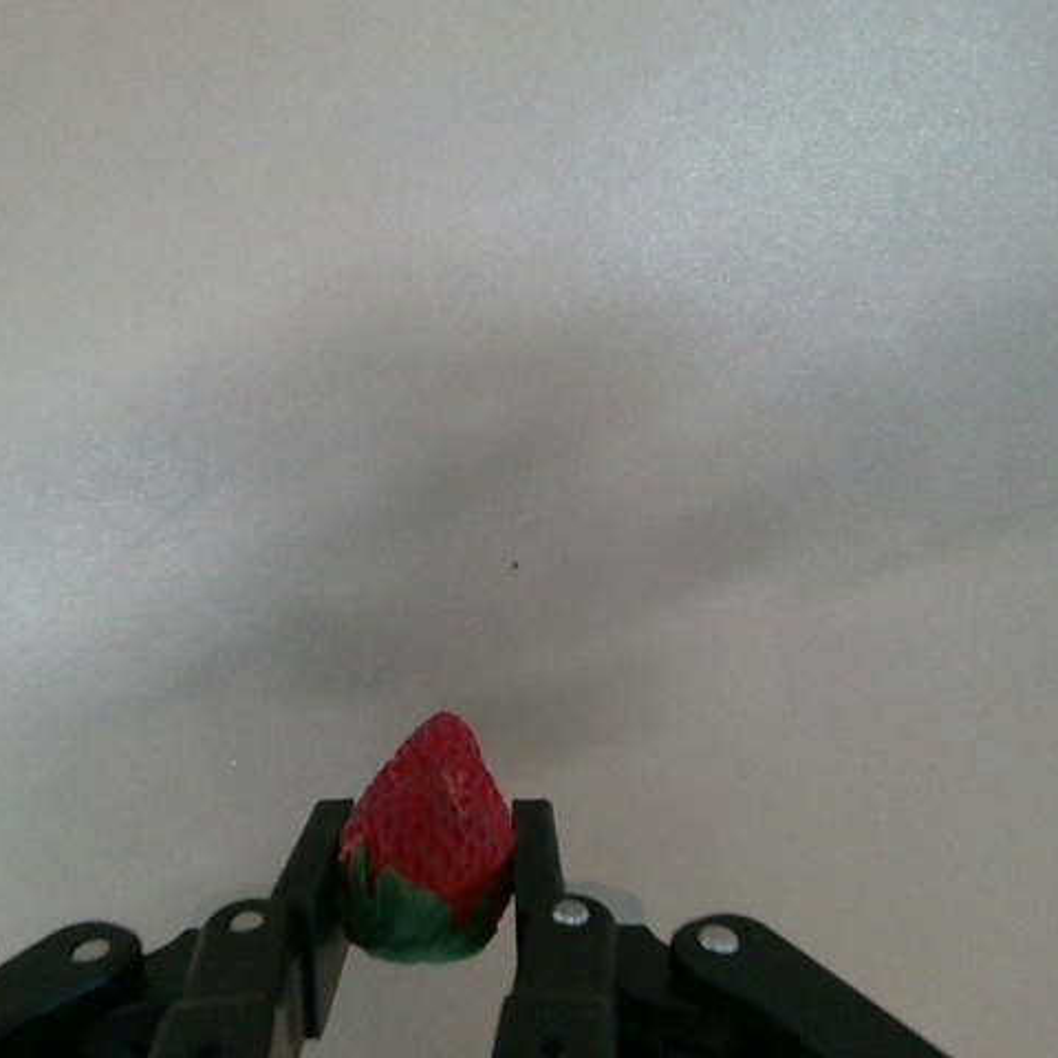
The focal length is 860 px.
Operator: So how long's the strawberry at (426, 836) in centimetres?
Robot: 4.0 centimeters.
Operator: Please work out how wide the strawberry at (426, 836) is. (Unit: centimetres)
Robot: 2.8 centimeters.
